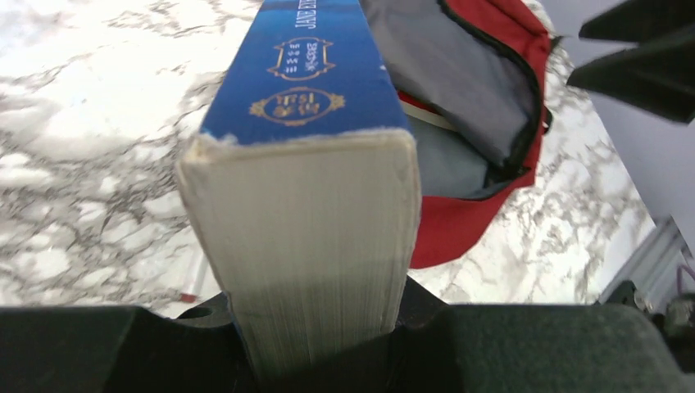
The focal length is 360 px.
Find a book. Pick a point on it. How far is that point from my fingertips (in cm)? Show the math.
Where the fingertips would meet: at (333, 245), depth ≈ 14.9 cm
Book: at (311, 164), depth ≈ 4.8 cm
Forward = object depth − fingertip depth = 4.8 − 14.9 = -10.1 cm
Right of the fingertips ≈ 0.2 cm
Down from the fingertips ≈ -2.4 cm
Total distance = √(forward² + right² + down²) = √((-10.1)² + 0.2² + (-2.4)²) = 10.4 cm
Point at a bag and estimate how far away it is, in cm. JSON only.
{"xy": [459, 230], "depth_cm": 38.1}
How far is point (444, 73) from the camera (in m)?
0.39
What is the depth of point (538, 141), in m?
0.45
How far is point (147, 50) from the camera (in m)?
0.32
